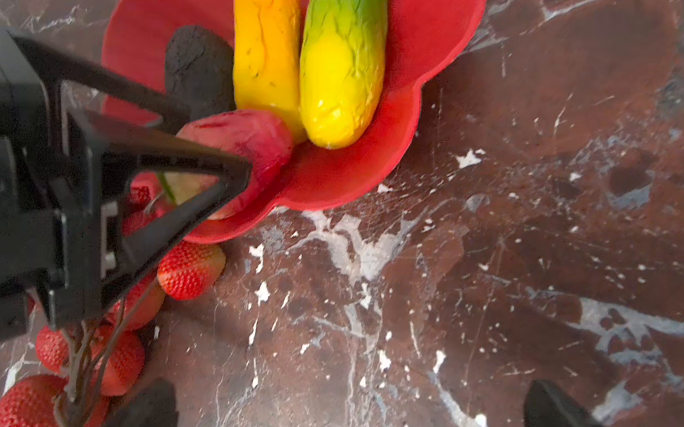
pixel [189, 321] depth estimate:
254 mm.
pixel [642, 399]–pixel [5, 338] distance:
236 mm.
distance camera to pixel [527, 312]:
187 mm.
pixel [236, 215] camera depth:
202 mm.
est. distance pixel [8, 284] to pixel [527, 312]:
201 mm.
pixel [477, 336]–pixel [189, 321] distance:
177 mm.
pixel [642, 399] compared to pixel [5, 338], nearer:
Pixel [5, 338].
